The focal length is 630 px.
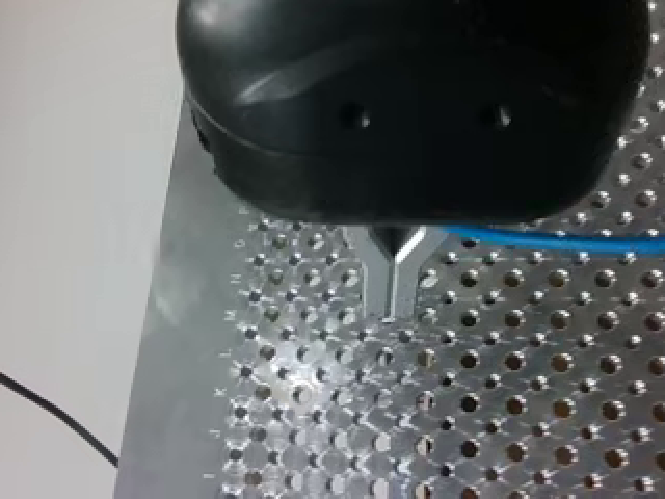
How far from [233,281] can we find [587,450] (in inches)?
7.42

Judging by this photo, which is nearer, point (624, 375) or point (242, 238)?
point (624, 375)

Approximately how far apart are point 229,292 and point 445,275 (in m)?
0.114

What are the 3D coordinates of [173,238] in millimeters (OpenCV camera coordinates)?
(-89, -6, 355)

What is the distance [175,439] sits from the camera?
314 millimetres

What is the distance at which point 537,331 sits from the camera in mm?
289

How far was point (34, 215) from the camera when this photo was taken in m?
1.082

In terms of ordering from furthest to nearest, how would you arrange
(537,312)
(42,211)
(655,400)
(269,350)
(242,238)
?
1. (42,211)
2. (242,238)
3. (269,350)
4. (537,312)
5. (655,400)

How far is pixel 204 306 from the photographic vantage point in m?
0.336

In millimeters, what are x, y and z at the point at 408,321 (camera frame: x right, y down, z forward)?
(37, 35, 305)

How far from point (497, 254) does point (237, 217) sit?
0.141 metres

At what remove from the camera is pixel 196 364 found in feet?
1.067

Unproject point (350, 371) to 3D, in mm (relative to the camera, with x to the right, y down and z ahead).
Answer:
(9, 59, 305)

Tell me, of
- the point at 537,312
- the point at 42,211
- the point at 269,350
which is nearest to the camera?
the point at 537,312

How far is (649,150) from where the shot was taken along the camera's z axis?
1.004ft

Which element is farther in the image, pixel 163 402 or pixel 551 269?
pixel 163 402

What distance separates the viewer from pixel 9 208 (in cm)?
109.2

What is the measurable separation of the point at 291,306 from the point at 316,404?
51mm

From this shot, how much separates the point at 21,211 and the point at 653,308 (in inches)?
41.42

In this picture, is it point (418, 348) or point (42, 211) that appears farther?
point (42, 211)

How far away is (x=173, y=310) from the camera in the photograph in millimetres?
339

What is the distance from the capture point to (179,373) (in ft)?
1.069

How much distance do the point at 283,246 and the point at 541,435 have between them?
158 millimetres
